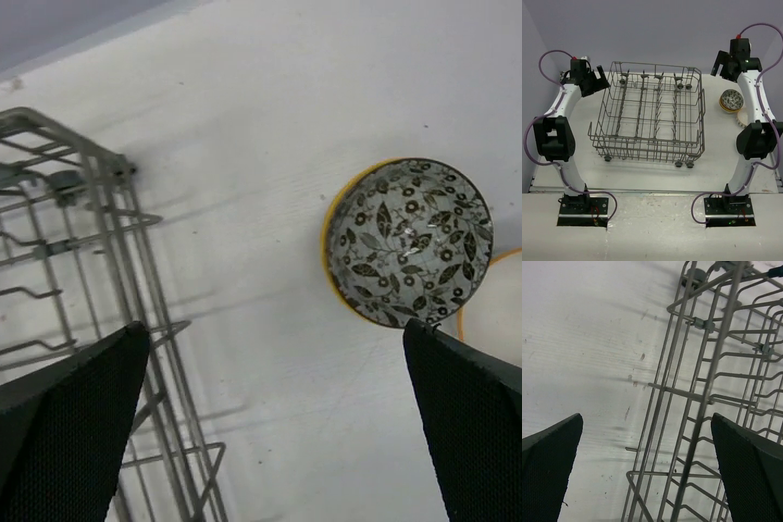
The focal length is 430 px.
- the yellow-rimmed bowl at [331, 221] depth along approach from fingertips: 15.0 centimeters.
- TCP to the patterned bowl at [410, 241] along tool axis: 14.3 centimeters.
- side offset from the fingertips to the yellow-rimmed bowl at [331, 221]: 3.9 centimeters right.
